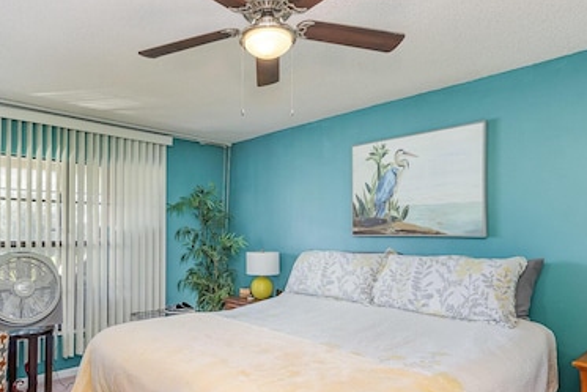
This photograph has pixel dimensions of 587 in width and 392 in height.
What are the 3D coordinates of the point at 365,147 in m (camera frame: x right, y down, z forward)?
(0.59, -0.40, 3.83)

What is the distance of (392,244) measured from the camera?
3.62 m

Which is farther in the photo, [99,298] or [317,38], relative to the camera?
[99,298]

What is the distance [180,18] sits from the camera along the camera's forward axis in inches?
85.5

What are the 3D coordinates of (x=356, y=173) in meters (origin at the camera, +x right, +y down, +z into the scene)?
(0.52, -0.18, 3.86)

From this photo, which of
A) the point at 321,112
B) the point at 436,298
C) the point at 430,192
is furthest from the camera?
the point at 321,112

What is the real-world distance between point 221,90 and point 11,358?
2.71m

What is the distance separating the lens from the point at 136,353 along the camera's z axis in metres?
1.95

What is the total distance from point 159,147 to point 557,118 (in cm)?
343

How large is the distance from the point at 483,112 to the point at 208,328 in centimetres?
242

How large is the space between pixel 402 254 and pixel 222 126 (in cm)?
217

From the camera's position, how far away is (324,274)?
11.3 feet

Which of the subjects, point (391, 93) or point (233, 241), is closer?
point (391, 93)

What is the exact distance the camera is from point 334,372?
173 cm

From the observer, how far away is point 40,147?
351cm

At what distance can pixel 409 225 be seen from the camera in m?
3.49

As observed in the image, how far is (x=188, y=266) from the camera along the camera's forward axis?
15.4 feet

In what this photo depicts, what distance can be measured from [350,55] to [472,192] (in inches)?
52.2

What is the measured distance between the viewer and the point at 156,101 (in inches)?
137

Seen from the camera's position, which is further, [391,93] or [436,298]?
[391,93]

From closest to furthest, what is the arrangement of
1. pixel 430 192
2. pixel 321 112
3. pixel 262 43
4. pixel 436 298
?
pixel 262 43, pixel 436 298, pixel 430 192, pixel 321 112

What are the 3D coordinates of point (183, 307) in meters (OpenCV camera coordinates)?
(-1.17, 1.17, 4.24)

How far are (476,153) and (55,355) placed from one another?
12.8 feet
